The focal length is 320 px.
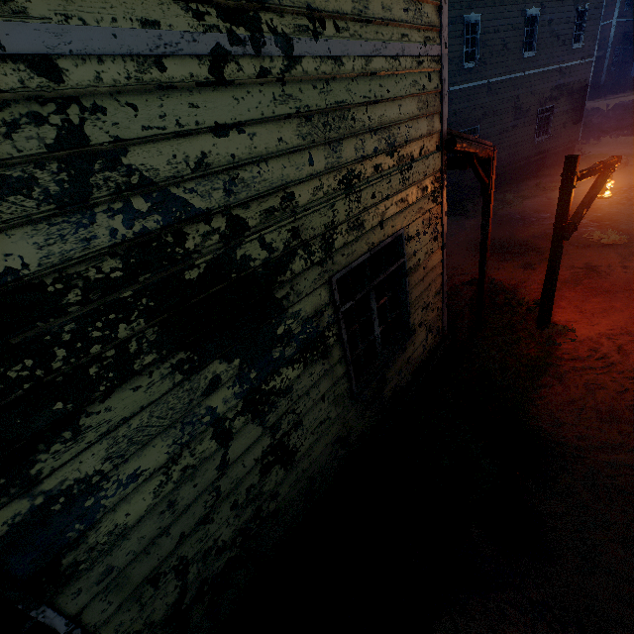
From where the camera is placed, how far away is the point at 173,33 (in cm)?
158

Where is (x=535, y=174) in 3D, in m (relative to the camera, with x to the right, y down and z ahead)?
(12.65, -8.23, 18.36)

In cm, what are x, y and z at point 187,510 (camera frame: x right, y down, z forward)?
(-90, 135, 221)

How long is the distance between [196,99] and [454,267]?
984 cm

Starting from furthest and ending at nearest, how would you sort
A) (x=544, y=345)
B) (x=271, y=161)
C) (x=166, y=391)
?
1. (x=544, y=345)
2. (x=271, y=161)
3. (x=166, y=391)

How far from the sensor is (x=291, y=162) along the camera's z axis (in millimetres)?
2316

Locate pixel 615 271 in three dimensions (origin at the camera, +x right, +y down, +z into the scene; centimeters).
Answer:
(765, -115, 812)

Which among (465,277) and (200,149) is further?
(465,277)

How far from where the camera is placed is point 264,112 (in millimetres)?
2053

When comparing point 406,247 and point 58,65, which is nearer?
point 58,65

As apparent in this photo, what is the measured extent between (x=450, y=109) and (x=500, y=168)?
4998 millimetres

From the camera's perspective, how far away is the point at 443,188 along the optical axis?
436 centimetres

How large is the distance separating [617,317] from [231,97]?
842cm

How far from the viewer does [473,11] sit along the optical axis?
41.8 ft

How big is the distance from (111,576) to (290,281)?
7.14 ft

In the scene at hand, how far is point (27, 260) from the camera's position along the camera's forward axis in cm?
134

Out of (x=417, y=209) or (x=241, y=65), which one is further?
(x=417, y=209)

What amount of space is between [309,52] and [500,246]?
10790 millimetres

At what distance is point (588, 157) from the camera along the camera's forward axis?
63.5 feet

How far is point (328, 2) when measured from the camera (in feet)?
7.48

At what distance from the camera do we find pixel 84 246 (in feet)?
4.84

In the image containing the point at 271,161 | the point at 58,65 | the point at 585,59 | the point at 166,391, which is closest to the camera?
the point at 58,65

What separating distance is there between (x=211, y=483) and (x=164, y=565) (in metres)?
0.55
